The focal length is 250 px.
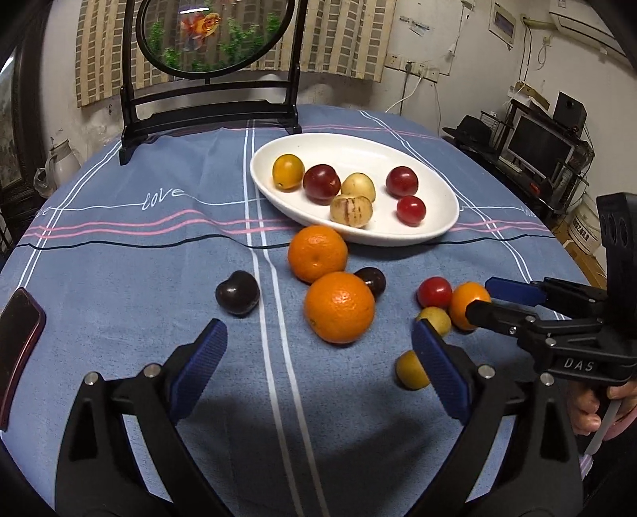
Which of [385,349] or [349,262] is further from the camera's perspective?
[349,262]

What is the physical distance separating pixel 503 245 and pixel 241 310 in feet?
1.034

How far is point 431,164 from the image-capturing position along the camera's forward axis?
1.306ft

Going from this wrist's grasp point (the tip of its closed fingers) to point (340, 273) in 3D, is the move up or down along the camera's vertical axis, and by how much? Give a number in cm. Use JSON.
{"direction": "up", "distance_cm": 2.2}

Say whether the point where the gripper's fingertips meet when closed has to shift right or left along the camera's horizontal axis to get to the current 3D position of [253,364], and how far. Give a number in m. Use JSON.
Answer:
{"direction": "left", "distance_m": 0.040}

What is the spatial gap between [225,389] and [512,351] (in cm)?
23.1

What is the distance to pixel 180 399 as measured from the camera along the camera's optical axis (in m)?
0.061

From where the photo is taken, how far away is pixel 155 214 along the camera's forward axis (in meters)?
0.220

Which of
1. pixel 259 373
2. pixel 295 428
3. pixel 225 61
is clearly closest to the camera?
pixel 295 428

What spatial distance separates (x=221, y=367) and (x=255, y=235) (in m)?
0.123

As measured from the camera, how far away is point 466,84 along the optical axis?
3.207ft

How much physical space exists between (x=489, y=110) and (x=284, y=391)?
1.757m

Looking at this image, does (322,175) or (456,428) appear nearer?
(456,428)

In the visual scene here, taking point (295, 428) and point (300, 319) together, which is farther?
point (300, 319)

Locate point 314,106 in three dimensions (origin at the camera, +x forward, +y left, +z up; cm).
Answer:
(58.7, 1.1, 40.1)

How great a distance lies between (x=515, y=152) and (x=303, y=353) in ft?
5.451

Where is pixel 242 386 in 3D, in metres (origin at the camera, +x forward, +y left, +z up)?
(0.124, 0.045, -0.079)

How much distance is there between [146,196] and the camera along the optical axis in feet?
0.792

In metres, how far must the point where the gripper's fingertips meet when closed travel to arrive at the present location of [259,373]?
0.052

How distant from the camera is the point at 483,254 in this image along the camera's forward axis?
23.9 cm

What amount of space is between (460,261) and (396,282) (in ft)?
0.265

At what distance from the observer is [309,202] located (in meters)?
0.257

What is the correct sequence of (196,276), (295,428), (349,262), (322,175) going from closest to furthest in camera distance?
(295,428), (196,276), (349,262), (322,175)

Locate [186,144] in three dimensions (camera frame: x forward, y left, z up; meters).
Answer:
(0.356, 0.233, 0.191)

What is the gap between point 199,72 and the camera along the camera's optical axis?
0.324 meters

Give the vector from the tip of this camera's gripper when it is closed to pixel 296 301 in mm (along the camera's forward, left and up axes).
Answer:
(43, 16, -1)

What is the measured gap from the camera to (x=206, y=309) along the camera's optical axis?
0.159 meters
